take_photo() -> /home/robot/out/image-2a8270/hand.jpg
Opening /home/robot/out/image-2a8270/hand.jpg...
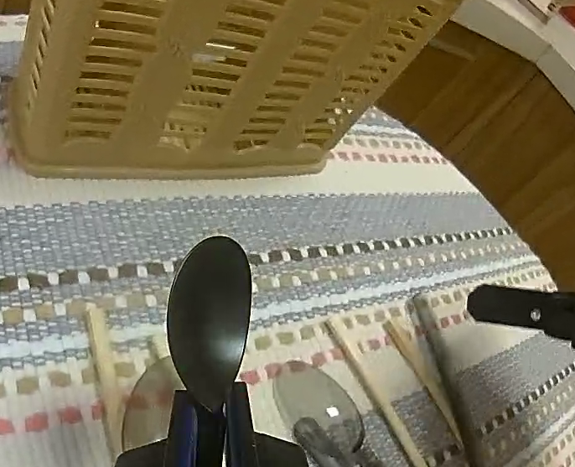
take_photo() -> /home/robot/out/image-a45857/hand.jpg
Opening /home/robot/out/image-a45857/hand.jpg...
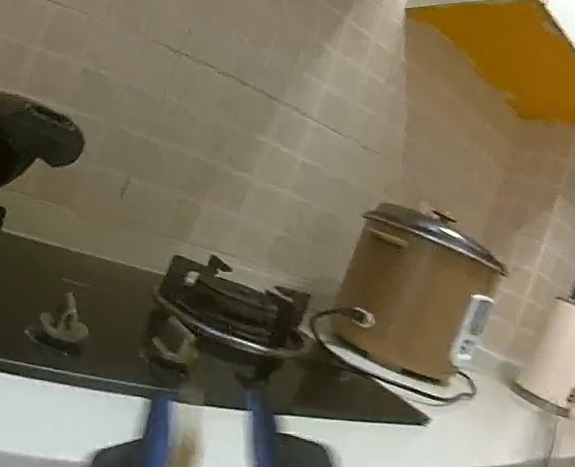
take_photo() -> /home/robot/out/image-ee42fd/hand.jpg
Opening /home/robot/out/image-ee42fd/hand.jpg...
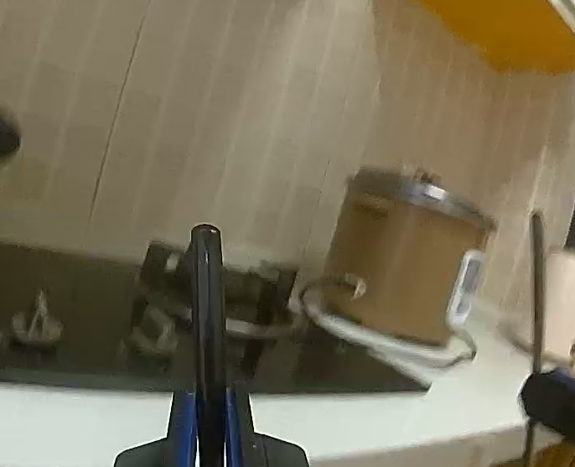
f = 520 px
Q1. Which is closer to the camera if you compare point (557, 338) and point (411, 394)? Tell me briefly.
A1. Point (411, 394), by the look of it.

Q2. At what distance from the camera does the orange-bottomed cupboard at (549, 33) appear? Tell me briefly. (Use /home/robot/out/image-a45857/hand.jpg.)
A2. Its depth is about 865 millimeters.

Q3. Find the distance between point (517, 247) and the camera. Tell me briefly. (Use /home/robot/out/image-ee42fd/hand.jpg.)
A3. That's 1220 millimeters.

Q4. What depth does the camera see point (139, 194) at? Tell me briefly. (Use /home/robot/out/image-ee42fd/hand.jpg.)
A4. Looks like 836 millimeters.

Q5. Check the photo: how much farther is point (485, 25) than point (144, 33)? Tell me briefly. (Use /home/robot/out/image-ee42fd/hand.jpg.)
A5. Roughly 310 millimeters farther from the camera.

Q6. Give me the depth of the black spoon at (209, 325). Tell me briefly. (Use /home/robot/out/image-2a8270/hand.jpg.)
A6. 115 millimeters from the camera.

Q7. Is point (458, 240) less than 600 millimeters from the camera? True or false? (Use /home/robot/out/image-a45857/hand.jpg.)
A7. False.

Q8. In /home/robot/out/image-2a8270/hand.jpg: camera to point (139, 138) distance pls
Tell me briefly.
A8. Maybe 225 millimeters.

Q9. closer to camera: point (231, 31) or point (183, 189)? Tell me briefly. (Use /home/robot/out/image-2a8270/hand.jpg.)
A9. Should be point (231, 31).

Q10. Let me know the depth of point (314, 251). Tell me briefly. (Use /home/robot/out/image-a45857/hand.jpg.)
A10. Approximately 1057 millimeters.

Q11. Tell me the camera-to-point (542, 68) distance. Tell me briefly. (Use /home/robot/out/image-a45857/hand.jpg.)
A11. The depth is 1024 millimeters.

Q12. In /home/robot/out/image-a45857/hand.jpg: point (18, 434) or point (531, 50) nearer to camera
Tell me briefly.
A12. Point (18, 434) sits closer.

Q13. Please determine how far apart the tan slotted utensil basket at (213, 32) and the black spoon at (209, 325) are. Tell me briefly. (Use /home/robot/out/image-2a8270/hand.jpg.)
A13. I'd say 122 millimeters.

